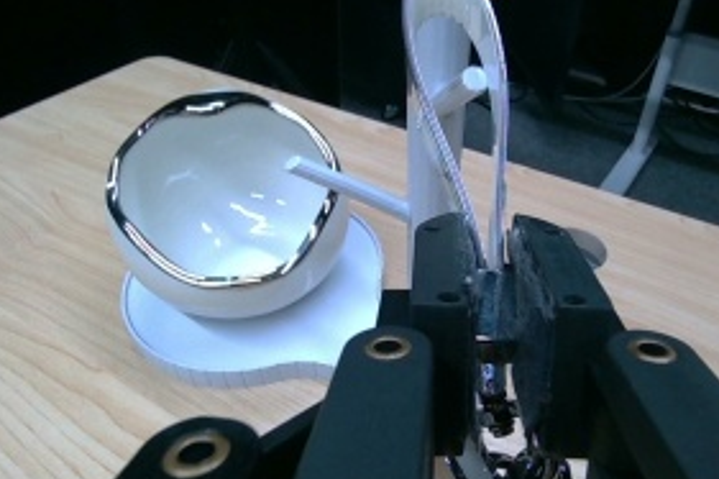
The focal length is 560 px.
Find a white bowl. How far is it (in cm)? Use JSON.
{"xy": [229, 229], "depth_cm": 36.6}
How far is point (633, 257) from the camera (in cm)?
41.3
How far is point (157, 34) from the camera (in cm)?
133.0
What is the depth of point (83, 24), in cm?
116.4
